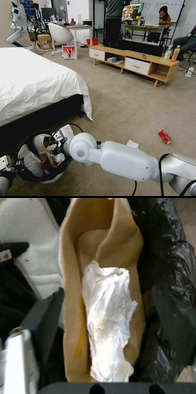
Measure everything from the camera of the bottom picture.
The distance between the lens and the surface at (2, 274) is 18 cm.
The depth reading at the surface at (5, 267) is 19 cm.
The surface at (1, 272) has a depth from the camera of 18 cm.
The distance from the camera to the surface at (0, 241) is 18 cm.
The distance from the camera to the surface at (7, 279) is 19 cm.
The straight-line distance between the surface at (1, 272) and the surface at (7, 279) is 1 cm.
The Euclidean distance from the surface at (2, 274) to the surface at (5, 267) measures 1 cm.
